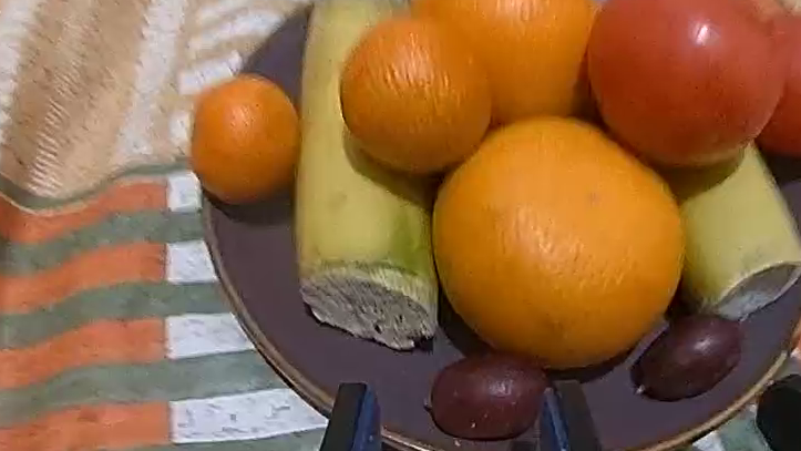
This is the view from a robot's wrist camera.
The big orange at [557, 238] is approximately 6.0 cm in width.
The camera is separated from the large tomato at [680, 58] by 14.5 cm.
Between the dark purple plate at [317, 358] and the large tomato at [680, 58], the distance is 11.3 cm.
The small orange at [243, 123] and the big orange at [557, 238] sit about 8.5 cm from each other.
